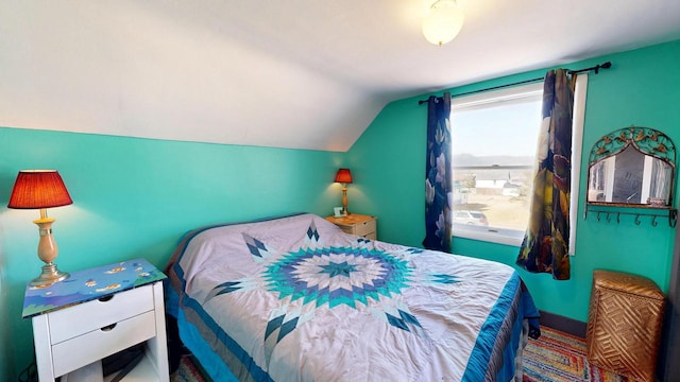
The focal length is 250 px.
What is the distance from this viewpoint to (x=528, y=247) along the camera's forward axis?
2166 mm

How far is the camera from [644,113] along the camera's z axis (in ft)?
5.83

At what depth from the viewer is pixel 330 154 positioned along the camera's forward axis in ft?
11.2

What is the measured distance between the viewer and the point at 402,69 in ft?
6.89

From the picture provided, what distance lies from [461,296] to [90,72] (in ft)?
8.07

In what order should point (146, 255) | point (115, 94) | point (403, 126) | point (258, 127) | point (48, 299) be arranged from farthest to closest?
point (403, 126) > point (258, 127) > point (146, 255) > point (115, 94) > point (48, 299)

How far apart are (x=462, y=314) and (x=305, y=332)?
2.49 ft

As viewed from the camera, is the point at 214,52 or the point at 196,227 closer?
the point at 214,52

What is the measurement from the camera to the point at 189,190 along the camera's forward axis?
2158 mm

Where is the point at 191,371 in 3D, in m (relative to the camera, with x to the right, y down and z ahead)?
(-1.01, 1.24, 1.70)

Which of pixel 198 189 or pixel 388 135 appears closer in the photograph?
pixel 198 189

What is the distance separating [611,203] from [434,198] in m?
1.31

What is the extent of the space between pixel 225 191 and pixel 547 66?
303 centimetres

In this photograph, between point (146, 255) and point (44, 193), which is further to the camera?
point (146, 255)

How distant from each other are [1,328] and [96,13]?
1783 millimetres

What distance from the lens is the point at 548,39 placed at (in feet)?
5.44

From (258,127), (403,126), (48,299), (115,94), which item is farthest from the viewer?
(403,126)

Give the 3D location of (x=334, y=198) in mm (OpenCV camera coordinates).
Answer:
(-82, 112, 3506)

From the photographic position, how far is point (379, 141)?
3.20 m

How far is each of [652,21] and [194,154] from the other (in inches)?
129

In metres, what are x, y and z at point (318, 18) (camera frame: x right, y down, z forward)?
(-0.12, -0.95, 1.38)

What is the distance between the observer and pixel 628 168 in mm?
1812

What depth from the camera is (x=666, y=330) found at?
5.38ft
